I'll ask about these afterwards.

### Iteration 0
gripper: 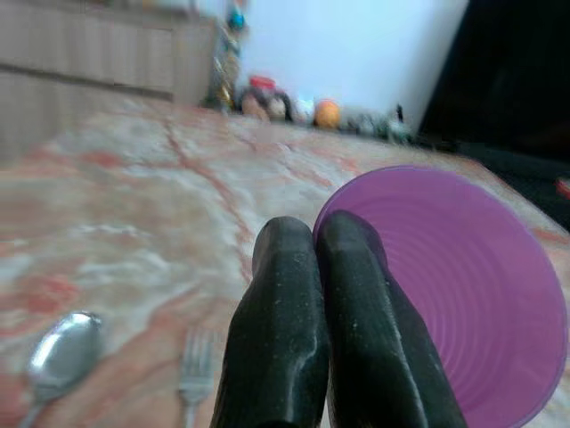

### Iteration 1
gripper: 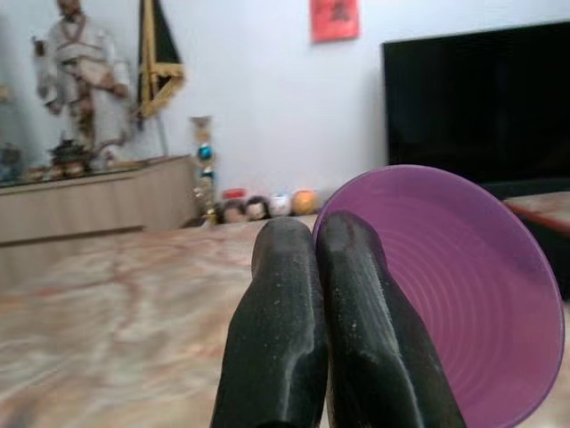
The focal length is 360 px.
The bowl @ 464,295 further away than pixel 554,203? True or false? false
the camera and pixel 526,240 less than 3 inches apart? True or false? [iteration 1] false
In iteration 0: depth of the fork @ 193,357 10.7 inches.
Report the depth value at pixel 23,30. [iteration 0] I'd say 33.3 inches.
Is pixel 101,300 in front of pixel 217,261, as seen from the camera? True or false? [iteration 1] true
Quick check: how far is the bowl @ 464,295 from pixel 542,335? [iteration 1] Close to 1.0 inches.
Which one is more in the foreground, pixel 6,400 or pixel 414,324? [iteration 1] Pixel 414,324 is nearer the lens.
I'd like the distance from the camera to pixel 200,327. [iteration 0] Close to 11.8 inches.
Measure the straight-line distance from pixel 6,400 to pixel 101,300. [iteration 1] Estimated: 8.8 inches.
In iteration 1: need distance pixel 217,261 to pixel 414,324 ~27.1 inches
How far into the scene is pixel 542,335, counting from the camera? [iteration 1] Roughly 3.8 inches from the viewpoint.
